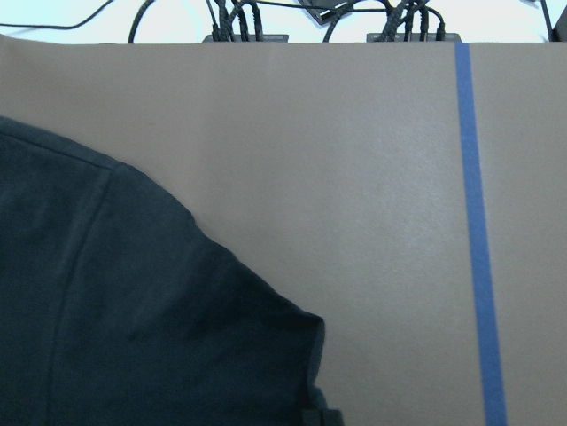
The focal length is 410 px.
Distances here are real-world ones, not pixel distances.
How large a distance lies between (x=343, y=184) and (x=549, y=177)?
0.401 feet

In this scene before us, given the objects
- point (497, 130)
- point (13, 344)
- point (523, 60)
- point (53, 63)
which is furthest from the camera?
point (53, 63)

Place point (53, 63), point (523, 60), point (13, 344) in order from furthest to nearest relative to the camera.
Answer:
point (53, 63), point (523, 60), point (13, 344)

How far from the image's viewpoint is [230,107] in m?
0.292

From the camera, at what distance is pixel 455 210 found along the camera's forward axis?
240 millimetres

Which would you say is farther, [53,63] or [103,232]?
[53,63]

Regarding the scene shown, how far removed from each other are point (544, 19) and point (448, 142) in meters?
0.293

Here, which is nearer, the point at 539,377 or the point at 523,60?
the point at 539,377

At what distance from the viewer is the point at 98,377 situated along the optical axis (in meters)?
0.215

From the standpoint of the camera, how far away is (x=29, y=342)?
224 mm

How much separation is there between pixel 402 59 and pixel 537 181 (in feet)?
0.408

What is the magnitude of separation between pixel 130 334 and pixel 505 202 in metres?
0.226

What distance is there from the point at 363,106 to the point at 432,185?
0.073 meters

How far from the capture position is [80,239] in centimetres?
25.1

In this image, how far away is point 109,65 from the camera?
1.061 ft

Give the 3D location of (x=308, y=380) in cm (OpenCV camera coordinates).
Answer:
(1.2, 8.3, 20.1)

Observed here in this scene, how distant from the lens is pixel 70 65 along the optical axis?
12.88 inches

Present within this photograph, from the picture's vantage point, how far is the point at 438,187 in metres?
0.248

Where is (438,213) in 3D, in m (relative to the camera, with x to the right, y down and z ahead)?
(0.091, 0.001, 0.241)

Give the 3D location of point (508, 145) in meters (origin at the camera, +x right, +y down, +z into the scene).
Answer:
(0.140, -0.042, 0.257)

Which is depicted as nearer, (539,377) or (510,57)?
(539,377)

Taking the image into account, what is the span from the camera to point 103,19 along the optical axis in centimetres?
52.2

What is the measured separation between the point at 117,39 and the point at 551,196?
49.1 centimetres
